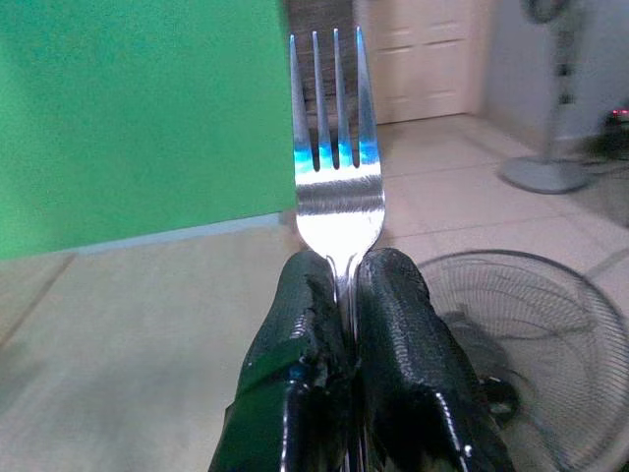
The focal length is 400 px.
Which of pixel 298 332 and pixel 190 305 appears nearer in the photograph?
pixel 298 332

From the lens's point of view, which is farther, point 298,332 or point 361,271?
point 361,271

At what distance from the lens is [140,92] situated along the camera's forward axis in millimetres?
375

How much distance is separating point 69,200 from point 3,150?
0.073m

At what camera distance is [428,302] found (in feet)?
0.250

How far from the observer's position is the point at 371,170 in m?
0.111

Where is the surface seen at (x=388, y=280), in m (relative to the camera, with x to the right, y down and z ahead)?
(0.015, 0.009, 0.079)

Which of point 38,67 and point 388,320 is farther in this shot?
point 38,67

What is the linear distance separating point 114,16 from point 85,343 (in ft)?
0.911

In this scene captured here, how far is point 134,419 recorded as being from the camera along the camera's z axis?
0.250 metres

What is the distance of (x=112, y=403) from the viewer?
263 mm

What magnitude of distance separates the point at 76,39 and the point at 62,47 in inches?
0.59

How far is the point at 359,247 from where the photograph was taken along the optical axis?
10.0 cm

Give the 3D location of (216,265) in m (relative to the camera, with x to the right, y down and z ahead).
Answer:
(-0.095, 0.031, 0.388)

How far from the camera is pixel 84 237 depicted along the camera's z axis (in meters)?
0.449

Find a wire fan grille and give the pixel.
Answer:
(536,344)

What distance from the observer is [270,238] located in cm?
41.5

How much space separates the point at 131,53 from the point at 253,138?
5.17 inches
